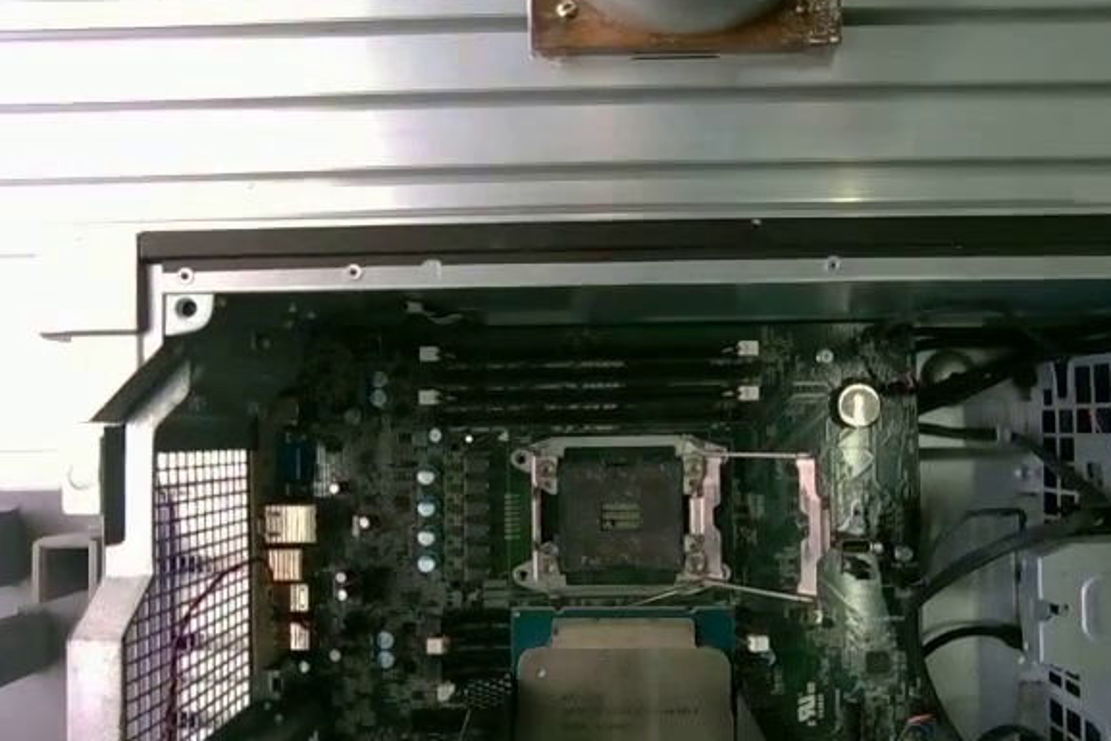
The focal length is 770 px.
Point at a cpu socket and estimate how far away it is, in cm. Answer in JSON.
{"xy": [622, 507], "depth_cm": 36.3}
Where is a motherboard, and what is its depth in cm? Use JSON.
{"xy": [490, 474], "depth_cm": 36.6}
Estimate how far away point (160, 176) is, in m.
0.396
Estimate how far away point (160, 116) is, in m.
0.396
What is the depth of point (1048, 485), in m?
0.362
